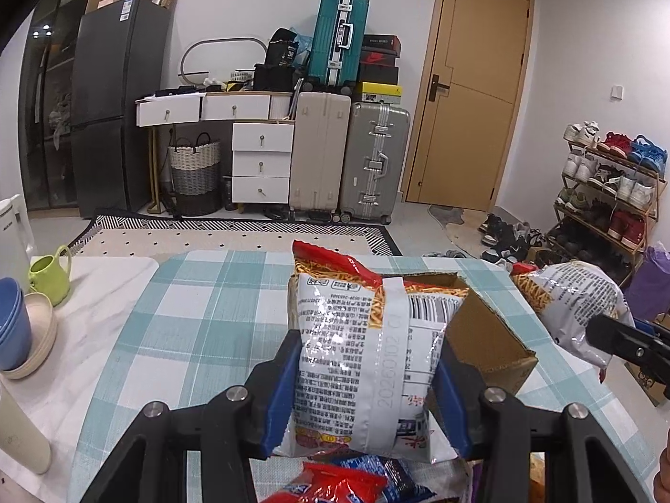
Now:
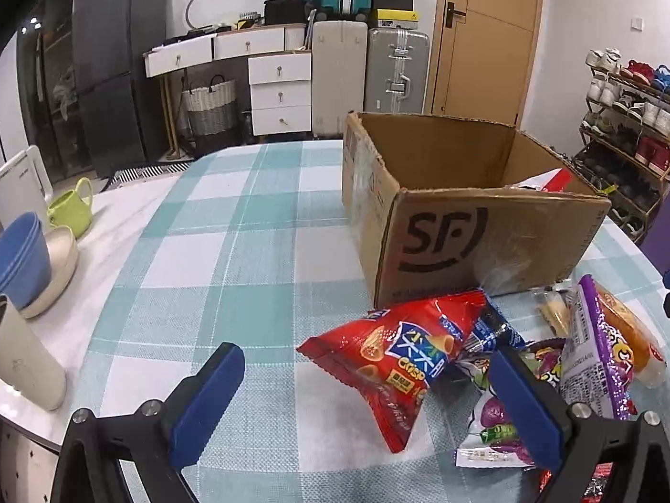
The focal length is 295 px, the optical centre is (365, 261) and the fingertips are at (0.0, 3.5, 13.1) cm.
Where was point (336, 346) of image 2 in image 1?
out of view
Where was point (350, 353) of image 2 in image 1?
out of view
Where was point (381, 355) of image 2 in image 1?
out of view
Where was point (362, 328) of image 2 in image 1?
[288, 501]
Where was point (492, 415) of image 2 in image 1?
out of view
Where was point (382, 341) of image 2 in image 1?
out of view
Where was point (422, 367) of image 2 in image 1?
out of view
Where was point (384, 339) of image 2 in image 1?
out of view
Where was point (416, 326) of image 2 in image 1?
[328, 502]
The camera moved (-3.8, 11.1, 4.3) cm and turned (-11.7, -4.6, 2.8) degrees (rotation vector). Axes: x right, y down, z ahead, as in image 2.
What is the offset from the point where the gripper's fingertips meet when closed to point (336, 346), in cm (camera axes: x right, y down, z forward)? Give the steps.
Match in image 1: out of view, so can't triangulate
Depth ≈ 14.9 cm
Right of the camera ≈ -1.6 cm
Down from the camera ≈ 4.4 cm
Offset = (right, down, depth) - fingertips = (-1.6, 4.4, 14.9) - (0.0, 3.5, 13.1) = (-1.6, 0.9, 1.8) cm
Is that point where the fingertips would close? no
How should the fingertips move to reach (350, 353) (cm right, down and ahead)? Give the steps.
Match in image 1: out of view, so can't triangulate
Depth ≈ 15.0 cm
Right of the camera ≈ -0.8 cm
Down from the camera ≈ 4.9 cm
Offset = (right, down, depth) - fingertips = (-0.8, 4.9, 15.0) - (0.0, 3.5, 13.1) = (-0.8, 1.4, 1.9) cm
Is that point where the fingertips would close? no
